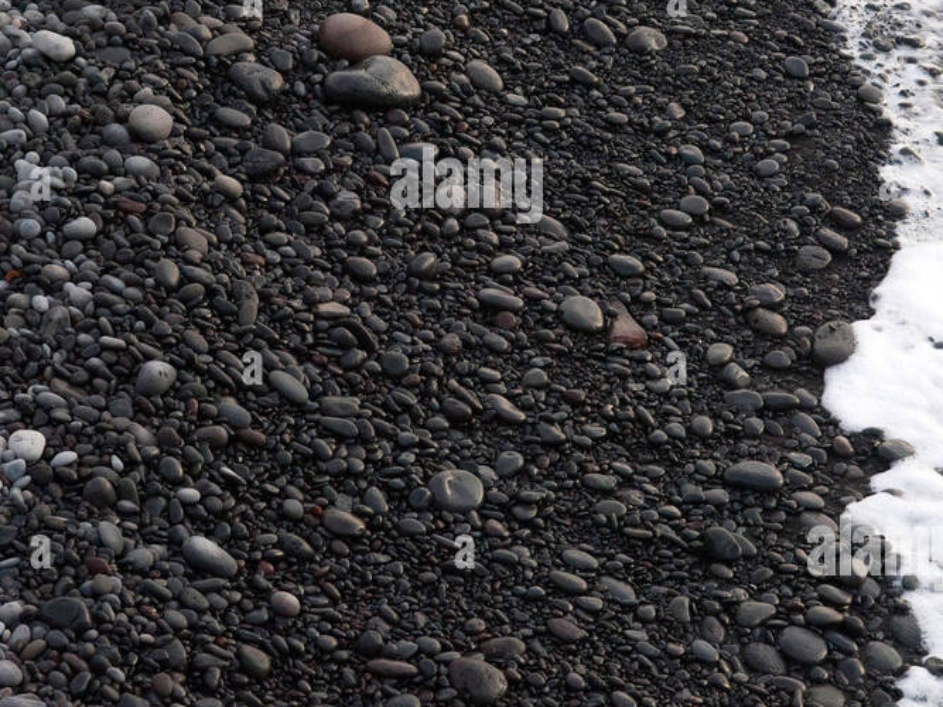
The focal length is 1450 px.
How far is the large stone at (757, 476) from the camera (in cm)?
627.0
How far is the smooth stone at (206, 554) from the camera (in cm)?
568.8
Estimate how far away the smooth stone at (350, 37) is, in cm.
741.8
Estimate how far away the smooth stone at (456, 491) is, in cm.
603.1
